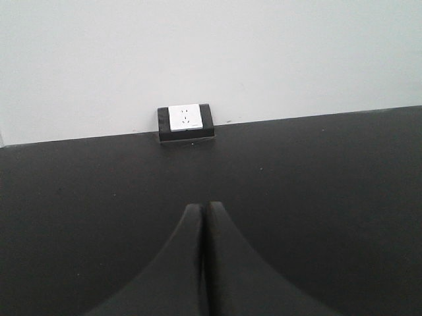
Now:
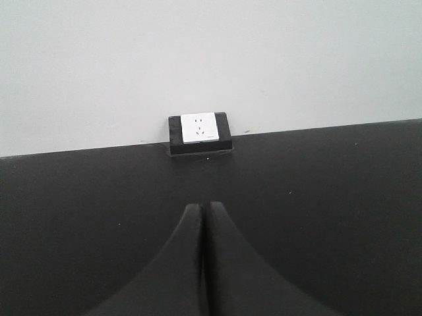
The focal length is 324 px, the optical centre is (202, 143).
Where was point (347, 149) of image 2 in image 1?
[314, 135]
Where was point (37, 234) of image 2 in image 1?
[45, 204]
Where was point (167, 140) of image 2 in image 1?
[157, 129]
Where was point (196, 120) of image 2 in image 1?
[182, 111]
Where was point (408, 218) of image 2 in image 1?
[355, 186]
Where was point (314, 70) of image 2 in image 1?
[287, 66]
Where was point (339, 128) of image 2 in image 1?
[311, 117]
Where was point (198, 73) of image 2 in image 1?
[184, 69]
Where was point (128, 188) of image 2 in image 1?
[122, 169]
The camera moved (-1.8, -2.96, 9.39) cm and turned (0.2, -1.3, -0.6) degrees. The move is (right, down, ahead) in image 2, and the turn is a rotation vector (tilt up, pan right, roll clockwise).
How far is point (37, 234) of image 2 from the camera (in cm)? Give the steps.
Same point in image 1: (45, 204)
Lens distortion: small
Corrected for the turn = (45, 204) rotated by (-0.2, 1.3, 0.6) degrees = (53, 203)
Disparity in y = 203 − 234 = -31 px
Pixels from centre = 203 − 143 = 60 px
Depth = (focal length × move down − pixels from centre × move ahead) ÷ disparity = (324 × (-2.96) − 60 × 9.39) ÷ (-31) = (-959.04 − 563.4) ÷ (-31) = -1522.44 ÷ (-31) = 49.1 cm
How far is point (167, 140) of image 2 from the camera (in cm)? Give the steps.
Same point in image 1: (157, 129)
Lens distortion: small
Corrected for the turn = (157, 129) rotated by (-0.2, 1.3, 0.6) degrees = (165, 130)
Disparity in y = 130 − 140 = -10 px
Pixels from centre = 130 − 143 = -13 px
Depth = (focal length × move down − pixels from centre × move ahead) ÷ disparity = (324 × (-2.96) − (-13) × 9.39) ÷ (-10) = (-959.04 − (-122.07)) ÷ (-10) = -836.97 ÷ (-10) = 83.7 cm
